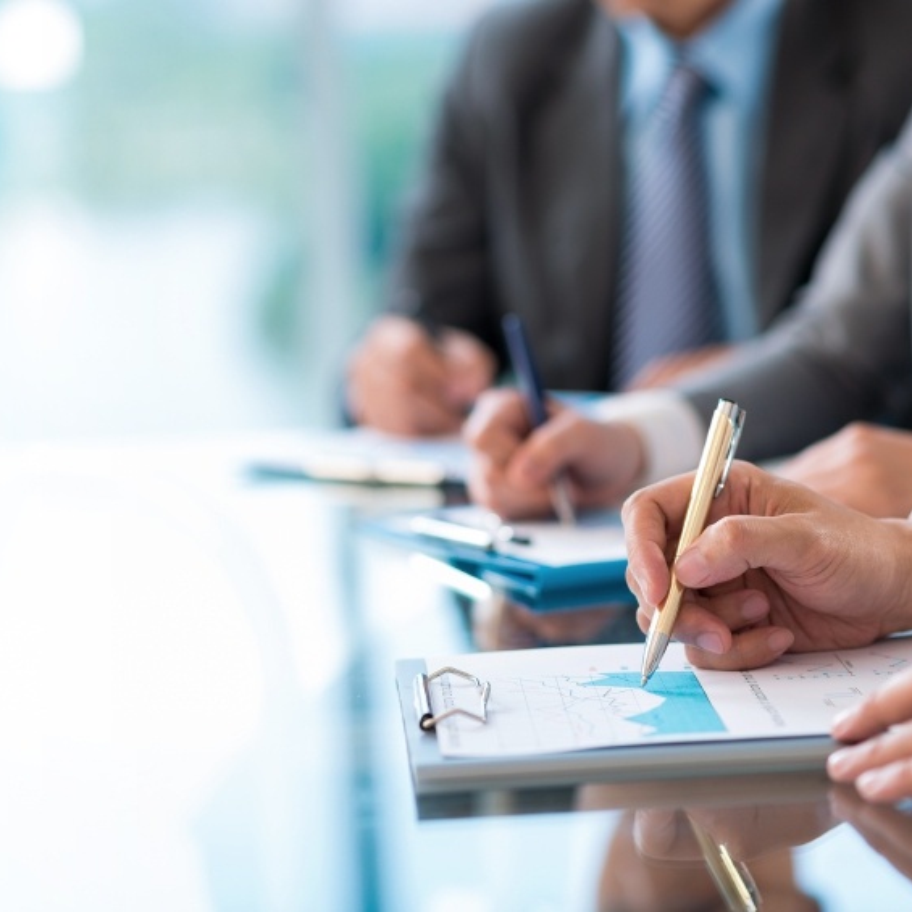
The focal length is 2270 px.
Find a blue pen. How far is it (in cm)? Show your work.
Pixel: (535, 402)
Endpoints: (509, 313), (568, 525)
Size in the image = sqrt((568 - 509)^2 + (525 - 313)^2) = 220 px
Physical size ≈ 13.8 cm
Distance from the camera = focal length * physical size / size in the image = 2270 * 13.8 / 220 = 142.4 cm
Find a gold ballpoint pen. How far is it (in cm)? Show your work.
Pixel: (694, 522)
Endpoints: (643, 683), (733, 402)
Size in the image = sqrt((733 - 643)^2 + (683 - 402)^2) = 295 px
Physical size ≈ 13.6 cm
Distance from the camera = focal length * physical size / size in the image = 2270 * 13.6 / 295 = 104.7 cm
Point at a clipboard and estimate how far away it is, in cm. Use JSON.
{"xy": [628, 715], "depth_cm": 97.5}
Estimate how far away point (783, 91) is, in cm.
200.0
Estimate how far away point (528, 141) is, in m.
2.106
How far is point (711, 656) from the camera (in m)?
1.035
